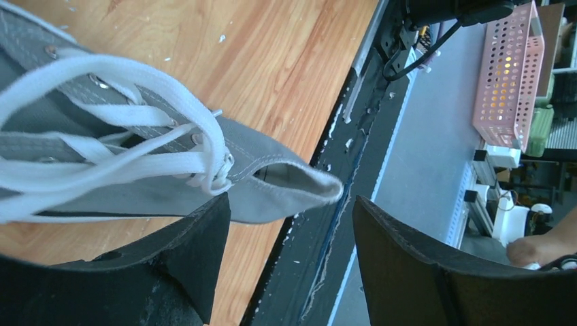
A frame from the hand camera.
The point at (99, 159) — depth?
Depth: 121 millimeters.
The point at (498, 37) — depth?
Depth: 671 millimeters.
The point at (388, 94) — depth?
Depth: 392 millimeters.
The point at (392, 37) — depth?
Depth: 379 millimeters.
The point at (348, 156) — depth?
Depth: 348 millimeters.
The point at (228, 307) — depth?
Depth: 247 millimeters.
